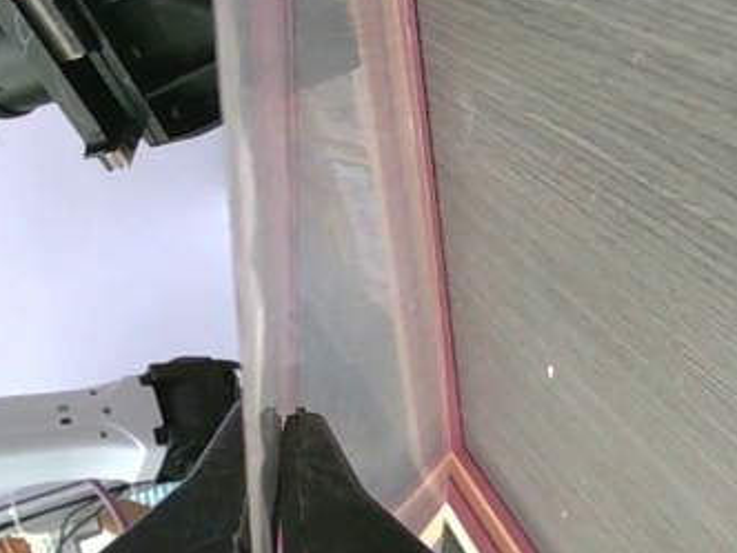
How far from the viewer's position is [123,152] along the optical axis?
36.4cm

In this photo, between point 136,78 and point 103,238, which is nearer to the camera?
point 136,78

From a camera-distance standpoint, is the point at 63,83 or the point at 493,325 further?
the point at 493,325

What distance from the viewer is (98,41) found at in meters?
0.334

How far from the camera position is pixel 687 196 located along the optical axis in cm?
22.1

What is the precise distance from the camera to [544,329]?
1.049 ft

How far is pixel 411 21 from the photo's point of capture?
0.362 metres

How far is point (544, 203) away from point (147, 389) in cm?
44.6

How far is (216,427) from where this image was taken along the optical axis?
0.671m

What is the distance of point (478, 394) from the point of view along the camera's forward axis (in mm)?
409

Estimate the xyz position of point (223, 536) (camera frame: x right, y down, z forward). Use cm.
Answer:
(-1.4, 2.4, 8.8)

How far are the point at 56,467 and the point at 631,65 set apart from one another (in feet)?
1.673

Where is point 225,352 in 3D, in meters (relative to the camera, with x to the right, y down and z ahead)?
(-0.161, 0.085, 1.061)

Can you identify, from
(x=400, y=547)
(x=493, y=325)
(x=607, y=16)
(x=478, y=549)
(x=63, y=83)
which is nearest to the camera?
(x=400, y=547)

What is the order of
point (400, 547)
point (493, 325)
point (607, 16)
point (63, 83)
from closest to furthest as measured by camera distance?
point (400, 547) → point (607, 16) → point (63, 83) → point (493, 325)

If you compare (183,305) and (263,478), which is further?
(183,305)

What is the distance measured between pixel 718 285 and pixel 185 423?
0.501m

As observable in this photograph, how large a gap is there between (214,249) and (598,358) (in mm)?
751

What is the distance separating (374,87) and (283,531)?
0.959 feet

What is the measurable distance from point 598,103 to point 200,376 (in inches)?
19.13

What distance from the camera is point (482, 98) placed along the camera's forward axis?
31.5 cm

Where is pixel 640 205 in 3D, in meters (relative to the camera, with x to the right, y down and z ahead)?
(0.066, -0.017, 0.242)

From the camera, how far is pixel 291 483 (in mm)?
105
